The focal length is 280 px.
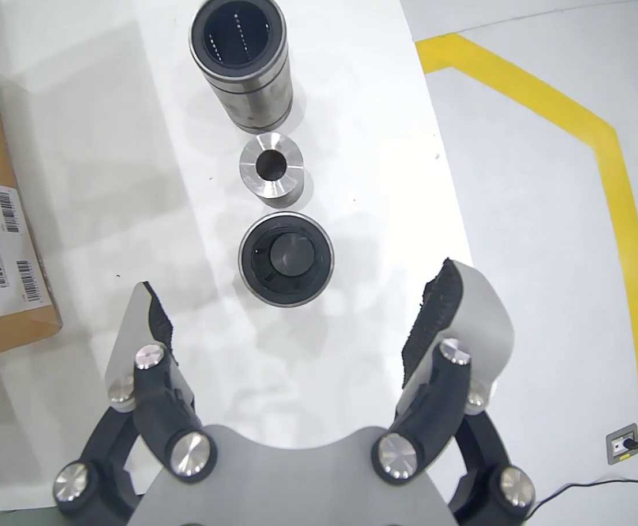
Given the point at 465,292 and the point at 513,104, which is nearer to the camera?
the point at 465,292

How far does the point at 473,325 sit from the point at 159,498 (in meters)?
0.091

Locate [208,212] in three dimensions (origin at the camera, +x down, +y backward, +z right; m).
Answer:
(-0.039, -0.210, -0.087)

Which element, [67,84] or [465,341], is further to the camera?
[67,84]

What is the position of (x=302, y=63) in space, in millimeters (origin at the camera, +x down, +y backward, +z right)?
(-151, -203, -13)

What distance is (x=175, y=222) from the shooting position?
20.9 centimetres

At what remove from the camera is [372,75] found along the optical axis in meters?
0.204

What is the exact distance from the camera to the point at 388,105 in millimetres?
206

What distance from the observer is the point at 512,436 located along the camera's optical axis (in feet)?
2.702

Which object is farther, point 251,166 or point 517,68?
point 517,68

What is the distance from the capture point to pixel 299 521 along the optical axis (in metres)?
0.047

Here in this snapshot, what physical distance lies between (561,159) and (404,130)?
89.6cm

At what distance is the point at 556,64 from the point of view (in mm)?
772

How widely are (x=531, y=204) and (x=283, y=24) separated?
0.918 m

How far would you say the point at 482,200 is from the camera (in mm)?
793

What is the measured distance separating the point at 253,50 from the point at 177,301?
188 mm

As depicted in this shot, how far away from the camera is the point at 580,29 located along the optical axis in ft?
2.511

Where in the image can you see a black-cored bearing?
(286,258)
